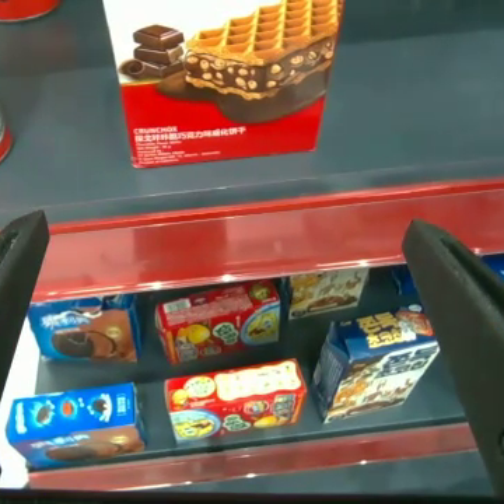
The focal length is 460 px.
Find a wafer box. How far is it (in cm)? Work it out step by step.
Location: (224, 62)
Opposite edges: (119, 84), (326, 84)
Span in pixels = 326 - 119 = 207 px
Physical span ≈ 8.9 cm
Depth = focal length * physical span / span in pixels = 460 * 8.9 / 207 = 19.8 cm
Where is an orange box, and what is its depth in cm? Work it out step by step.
Location: (227, 401)
Opposite edges: (170, 411), (305, 389)
Span in pixels = sqrt((305 - 170)^2 + (411 - 389)^2) = 137 px
Physical span ≈ 13.9 cm
Depth = focal length * physical span / span in pixels = 460 * 13.9 / 137 = 46.7 cm
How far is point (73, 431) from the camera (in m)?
0.447
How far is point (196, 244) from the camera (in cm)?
21.8
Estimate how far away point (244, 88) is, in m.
0.197
